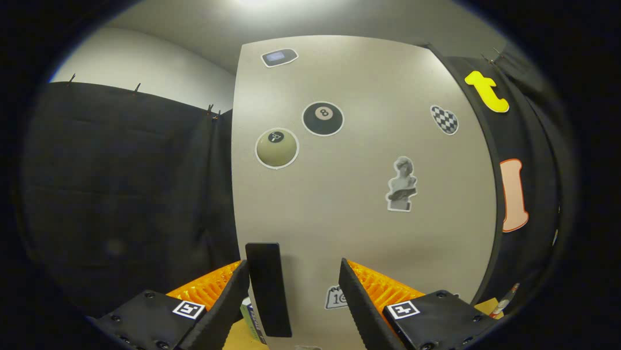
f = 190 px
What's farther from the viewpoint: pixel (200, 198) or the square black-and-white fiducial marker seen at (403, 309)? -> pixel (200, 198)
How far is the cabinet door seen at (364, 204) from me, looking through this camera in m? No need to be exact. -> 0.17
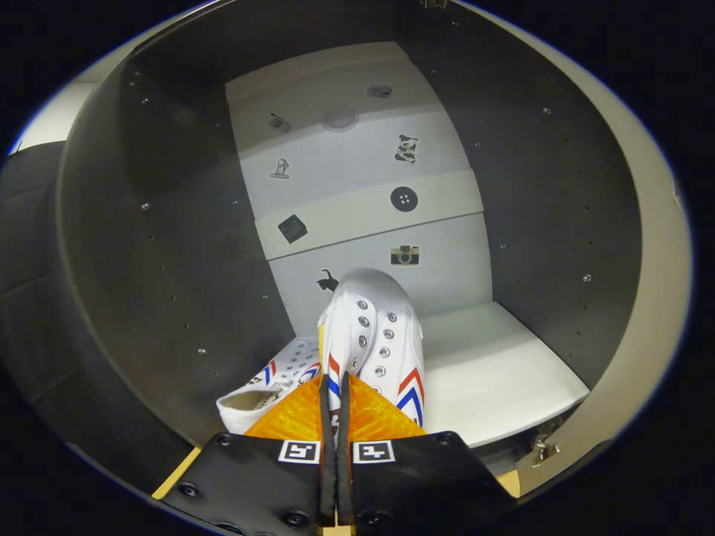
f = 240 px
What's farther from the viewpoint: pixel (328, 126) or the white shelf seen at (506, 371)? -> pixel (328, 126)
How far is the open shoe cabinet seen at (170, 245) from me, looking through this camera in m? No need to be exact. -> 0.17
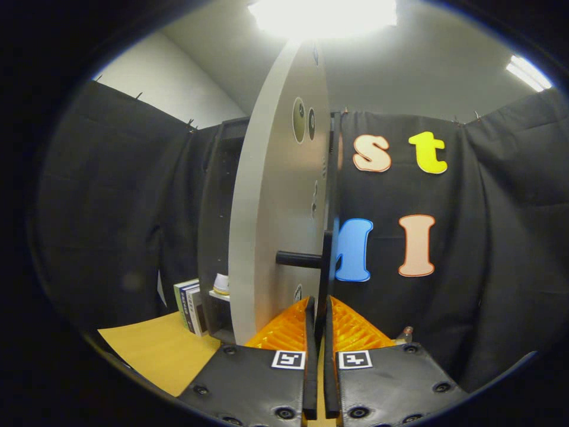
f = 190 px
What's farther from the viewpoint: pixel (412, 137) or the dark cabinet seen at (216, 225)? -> pixel (412, 137)
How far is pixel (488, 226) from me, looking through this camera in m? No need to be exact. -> 0.48
